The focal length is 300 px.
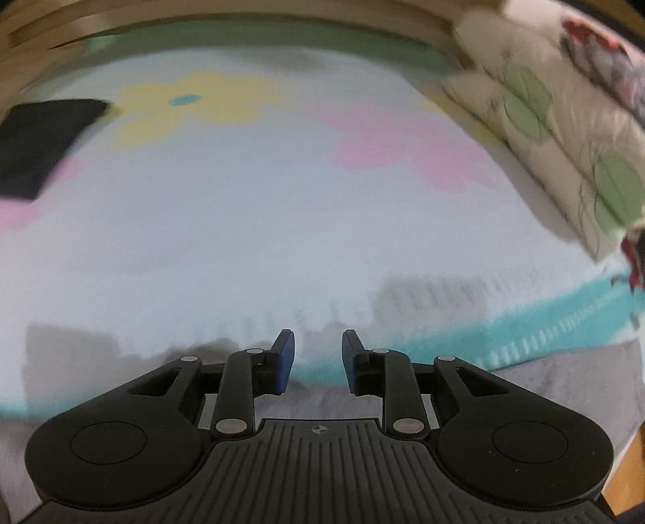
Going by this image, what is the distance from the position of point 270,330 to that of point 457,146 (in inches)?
18.05

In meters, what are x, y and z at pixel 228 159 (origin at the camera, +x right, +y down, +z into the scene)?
(-0.112, -0.136, 0.330)

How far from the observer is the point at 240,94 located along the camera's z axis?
1.419 feet

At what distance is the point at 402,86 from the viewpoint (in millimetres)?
596

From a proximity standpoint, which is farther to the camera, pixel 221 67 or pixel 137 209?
pixel 221 67

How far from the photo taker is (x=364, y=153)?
0.384 meters

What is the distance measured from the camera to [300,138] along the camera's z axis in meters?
0.378

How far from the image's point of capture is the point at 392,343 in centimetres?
23.8

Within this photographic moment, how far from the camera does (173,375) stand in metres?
0.083

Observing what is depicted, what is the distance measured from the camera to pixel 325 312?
0.244 metres

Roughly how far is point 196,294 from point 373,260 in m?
0.164

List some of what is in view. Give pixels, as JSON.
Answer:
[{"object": "dark folded garment", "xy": [36, 145]}]

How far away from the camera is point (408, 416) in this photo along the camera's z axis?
6.4 centimetres

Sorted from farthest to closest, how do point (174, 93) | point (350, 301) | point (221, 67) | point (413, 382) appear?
1. point (221, 67)
2. point (174, 93)
3. point (350, 301)
4. point (413, 382)

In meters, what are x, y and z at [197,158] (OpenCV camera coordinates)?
(-0.150, -0.138, 0.323)

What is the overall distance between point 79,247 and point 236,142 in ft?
0.758

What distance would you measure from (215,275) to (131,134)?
28.7 cm

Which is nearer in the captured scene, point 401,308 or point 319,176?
point 401,308
